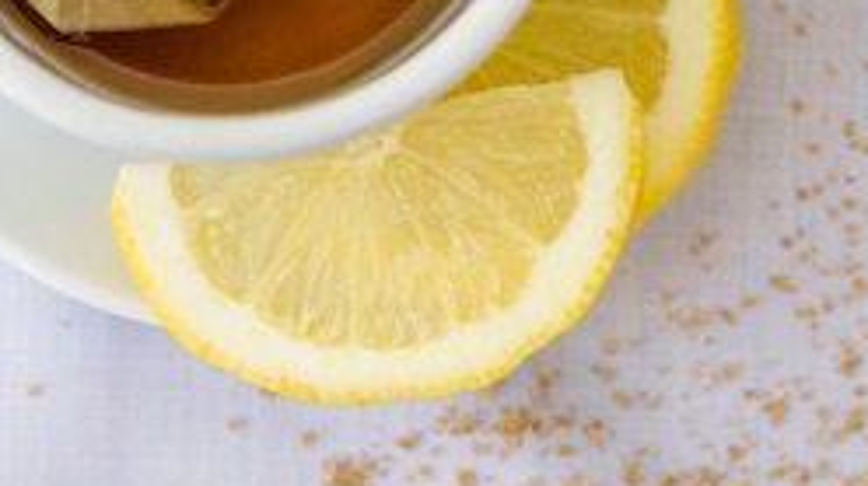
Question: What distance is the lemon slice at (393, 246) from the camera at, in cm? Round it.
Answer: Roughly 52 cm from the viewpoint.

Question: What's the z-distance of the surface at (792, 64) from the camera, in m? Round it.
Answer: 0.55 m from the camera.

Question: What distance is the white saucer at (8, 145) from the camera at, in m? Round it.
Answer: Its depth is about 0.52 m.

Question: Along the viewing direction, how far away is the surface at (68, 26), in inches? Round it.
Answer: Close to 19 in.

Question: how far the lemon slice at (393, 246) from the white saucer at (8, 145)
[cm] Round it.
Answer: 6 cm or so.

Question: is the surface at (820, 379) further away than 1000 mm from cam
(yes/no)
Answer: No

